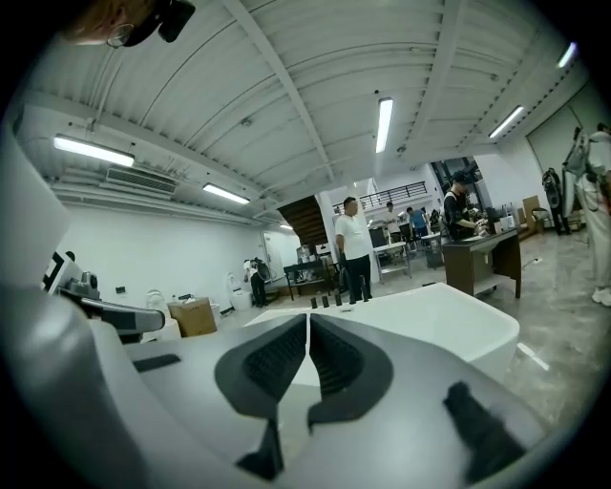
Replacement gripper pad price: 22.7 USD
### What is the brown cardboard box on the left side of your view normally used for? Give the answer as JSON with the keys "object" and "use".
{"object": "cardboard box", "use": "storing or shipping items"}

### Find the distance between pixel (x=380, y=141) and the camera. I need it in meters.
2.02 metres

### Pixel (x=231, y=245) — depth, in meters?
4.21 metres

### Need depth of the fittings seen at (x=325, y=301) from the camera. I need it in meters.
1.08 metres

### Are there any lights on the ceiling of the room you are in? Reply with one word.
Yes

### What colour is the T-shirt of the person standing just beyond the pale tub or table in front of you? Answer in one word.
White

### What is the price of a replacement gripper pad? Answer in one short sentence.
A replacement gripper pad costs 22.7 USD.

